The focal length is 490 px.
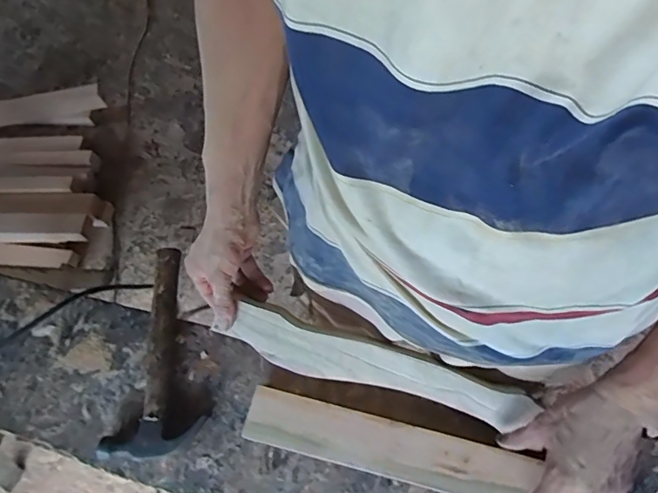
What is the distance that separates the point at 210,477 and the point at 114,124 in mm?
1315

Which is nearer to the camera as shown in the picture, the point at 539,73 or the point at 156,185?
the point at 539,73

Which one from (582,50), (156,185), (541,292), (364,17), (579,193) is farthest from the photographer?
(156,185)

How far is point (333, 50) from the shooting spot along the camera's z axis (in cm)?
25.6

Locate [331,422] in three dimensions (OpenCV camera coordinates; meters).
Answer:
(0.003, 0.215, 0.603)

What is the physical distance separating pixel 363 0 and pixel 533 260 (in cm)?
17.7

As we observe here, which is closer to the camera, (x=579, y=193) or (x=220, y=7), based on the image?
(x=579, y=193)

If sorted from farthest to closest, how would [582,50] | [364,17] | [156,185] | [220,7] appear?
1. [156,185]
2. [220,7]
3. [364,17]
4. [582,50]

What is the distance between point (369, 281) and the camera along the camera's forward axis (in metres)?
0.452

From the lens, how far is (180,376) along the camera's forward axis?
0.680 meters

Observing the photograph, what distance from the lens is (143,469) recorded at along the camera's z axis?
637 millimetres

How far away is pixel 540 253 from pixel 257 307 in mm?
396

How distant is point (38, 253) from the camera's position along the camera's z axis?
1409 mm

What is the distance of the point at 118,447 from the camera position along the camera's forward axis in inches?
24.33

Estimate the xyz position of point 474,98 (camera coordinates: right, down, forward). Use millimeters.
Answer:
(71, -72, 239)

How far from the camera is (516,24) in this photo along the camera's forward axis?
20.4cm

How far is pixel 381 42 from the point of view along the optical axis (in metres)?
0.232

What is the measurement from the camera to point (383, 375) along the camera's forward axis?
0.603 meters

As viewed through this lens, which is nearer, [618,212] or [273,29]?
[618,212]

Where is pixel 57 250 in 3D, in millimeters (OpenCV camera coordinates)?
(-773, 11, 1421)

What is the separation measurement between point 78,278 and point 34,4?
3.629ft

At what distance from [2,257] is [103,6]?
96.0 cm

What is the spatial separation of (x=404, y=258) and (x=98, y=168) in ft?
4.704
